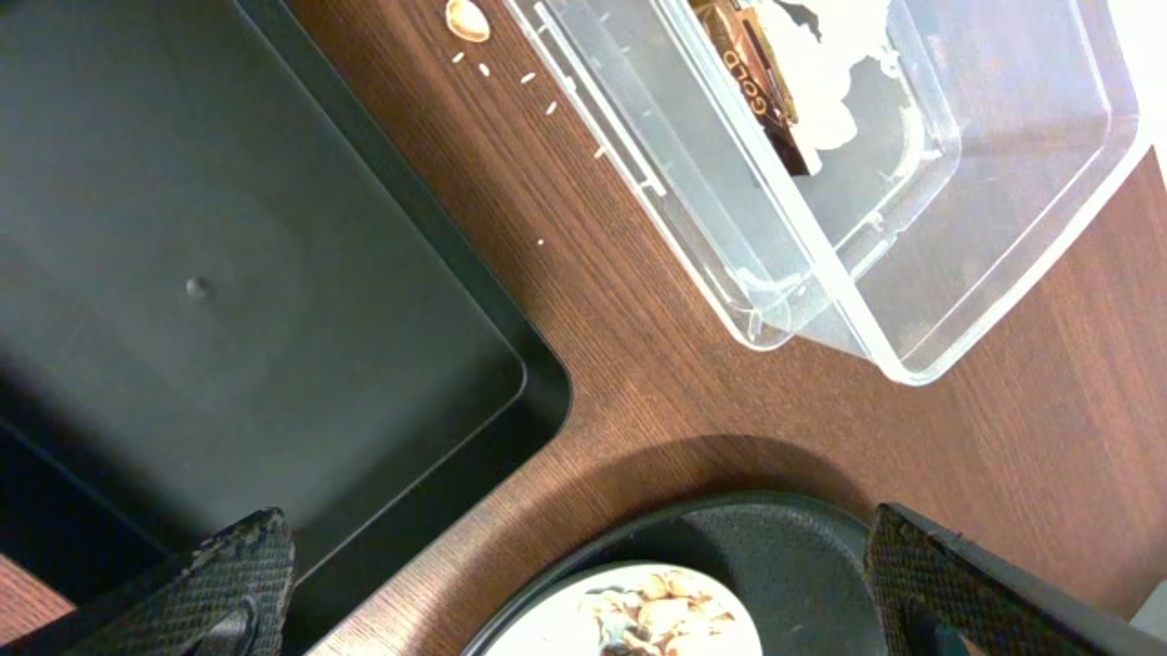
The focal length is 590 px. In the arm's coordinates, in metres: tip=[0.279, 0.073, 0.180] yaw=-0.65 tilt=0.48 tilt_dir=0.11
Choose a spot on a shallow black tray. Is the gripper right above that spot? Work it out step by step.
Shallow black tray: pixel (274, 352)
Going straight down, the gripper lands at: (437, 350)
Gap right in the picture ≈ -0.068 m
Gap up in the picture ≈ 0.002 m
Picture right, in the arm's axes = (cos(yaw), sin(yaw)) = (cos(-0.65), sin(-0.65)) = (0.796, -0.605)
Picture up, in the arm's axes = (-sin(yaw), cos(yaw)) = (0.605, 0.796)
Move = gap right · picture right + gap up · picture up = -0.068 · (0.796, -0.605) + 0.002 · (0.605, 0.796) = (-0.053, 0.043) m
Target = tip + move = (0.279, 0.073) + (-0.053, 0.043) = (0.226, 0.116) m
Distance to move = √((-0.053)² + 0.043²) = 0.068 m
Lined up (within 0.02 m)? 0.068 ≥ 0.02, so no
